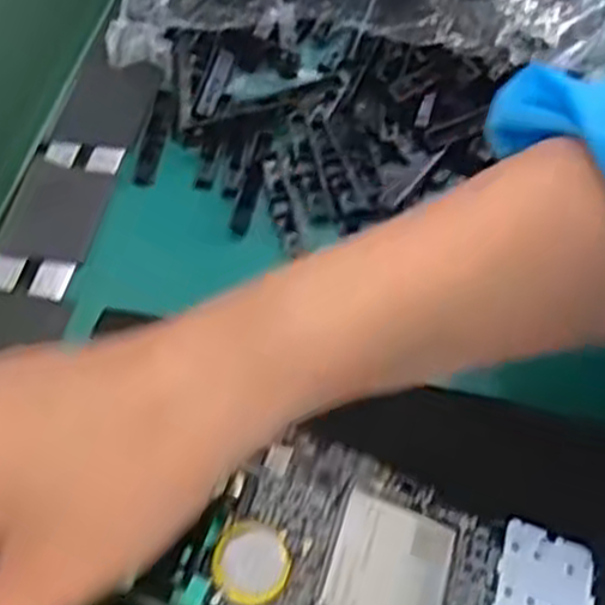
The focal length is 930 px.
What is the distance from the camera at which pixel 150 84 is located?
0.493 meters

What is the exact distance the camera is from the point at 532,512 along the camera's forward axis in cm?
39.4

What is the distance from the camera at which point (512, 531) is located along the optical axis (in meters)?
0.338

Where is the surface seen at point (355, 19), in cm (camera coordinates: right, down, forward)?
(2.9, -15.6, 50.0)

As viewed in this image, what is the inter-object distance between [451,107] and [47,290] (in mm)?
227

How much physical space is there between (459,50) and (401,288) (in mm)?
241

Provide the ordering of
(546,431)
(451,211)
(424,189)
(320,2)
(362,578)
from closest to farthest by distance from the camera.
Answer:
(451,211) → (362,578) → (546,431) → (424,189) → (320,2)

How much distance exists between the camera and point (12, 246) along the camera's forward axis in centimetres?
44.2

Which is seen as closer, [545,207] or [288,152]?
[545,207]

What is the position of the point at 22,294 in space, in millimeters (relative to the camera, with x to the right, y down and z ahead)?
(-127, -4, 426)

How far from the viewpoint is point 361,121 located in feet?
1.559

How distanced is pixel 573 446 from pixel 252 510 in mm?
143

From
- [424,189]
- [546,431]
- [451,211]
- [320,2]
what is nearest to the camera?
[451,211]

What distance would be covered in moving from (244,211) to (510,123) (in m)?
0.156

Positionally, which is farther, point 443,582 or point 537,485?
point 537,485

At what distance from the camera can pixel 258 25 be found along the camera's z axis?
19.59 inches

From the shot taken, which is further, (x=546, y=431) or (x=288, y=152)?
(x=288, y=152)

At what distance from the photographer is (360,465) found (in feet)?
1.094

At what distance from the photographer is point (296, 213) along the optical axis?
0.450m

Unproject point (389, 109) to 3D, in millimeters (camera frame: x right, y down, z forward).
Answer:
(45, -99, 472)

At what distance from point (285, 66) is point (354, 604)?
0.292 metres

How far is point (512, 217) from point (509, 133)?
0.068 m

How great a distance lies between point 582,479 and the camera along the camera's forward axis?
38.8cm
